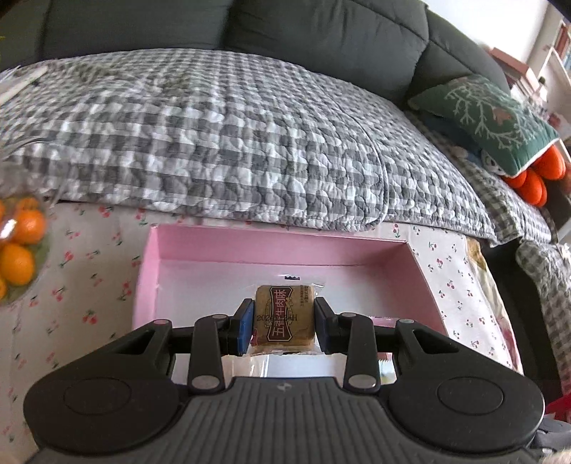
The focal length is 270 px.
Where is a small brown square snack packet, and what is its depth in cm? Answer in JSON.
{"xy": [284, 326], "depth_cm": 13.1}
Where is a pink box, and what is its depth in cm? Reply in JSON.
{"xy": [197, 271], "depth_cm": 22.2}
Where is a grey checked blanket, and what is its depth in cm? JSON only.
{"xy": [199, 132], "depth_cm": 24.6}
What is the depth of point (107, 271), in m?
0.199
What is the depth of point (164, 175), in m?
0.231
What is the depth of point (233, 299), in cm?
21.7
